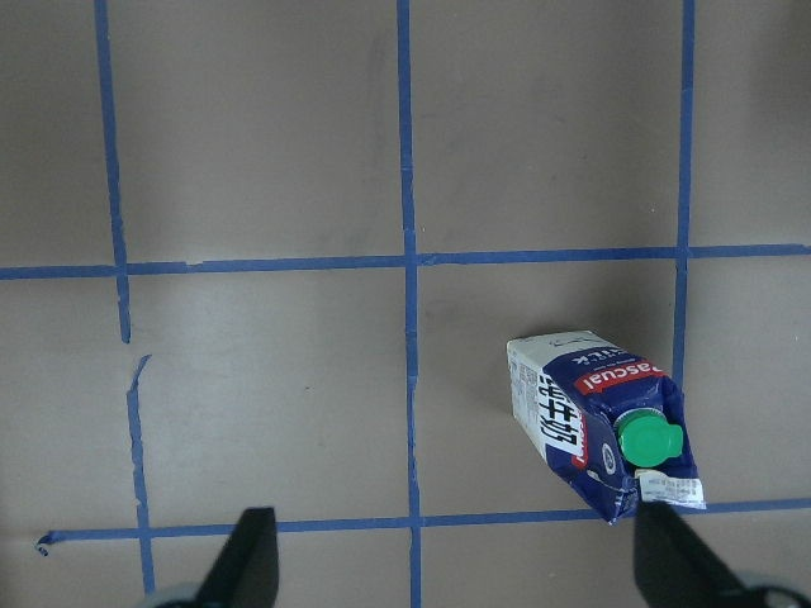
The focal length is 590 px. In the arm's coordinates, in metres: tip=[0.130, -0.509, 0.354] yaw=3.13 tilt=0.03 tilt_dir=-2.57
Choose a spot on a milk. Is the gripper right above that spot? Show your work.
Milk: pixel (596, 426)
Spot straight below the gripper: (413, 339)
Error right in the image: about 0.102 m
Error up in the image: about -0.030 m
Image right, in the arm's axes = (cos(yaw), sin(yaw)) = (cos(3.13), sin(3.13)) = (-1.000, 0.012)
Image up, in the arm's axes = (-sin(yaw), cos(yaw)) = (-0.012, -1.000)
Move = error right * image right + error up * image up = 0.102 * (-1.000, 0.012) + (-0.030) * (-0.012, -1.000) = (-0.102, 0.031) m
Goal = tip + move = (0.130, -0.509) + (-0.102, 0.031) = (0.028, -0.478) m
Length of the move = sqrt((-0.102)^2 + 0.031^2) = 0.107 m
Lined up (within 0.02 m)? 0.107 >= 0.02, so no
